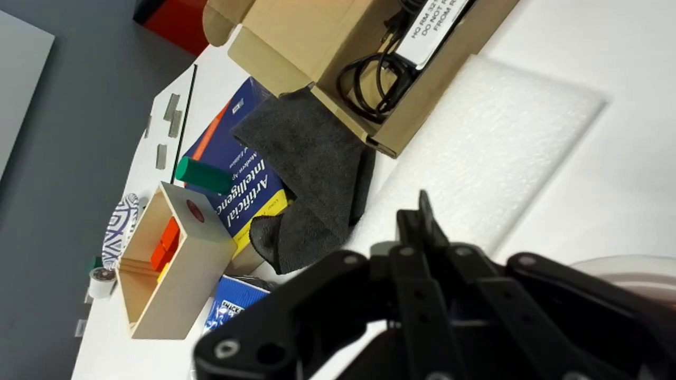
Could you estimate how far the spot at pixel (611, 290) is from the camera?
It's about 106 mm away.
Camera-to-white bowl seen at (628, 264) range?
It's roughly 175 mm from the lens.
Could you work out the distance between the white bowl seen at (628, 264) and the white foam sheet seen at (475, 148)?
Somewhere around 149 mm.
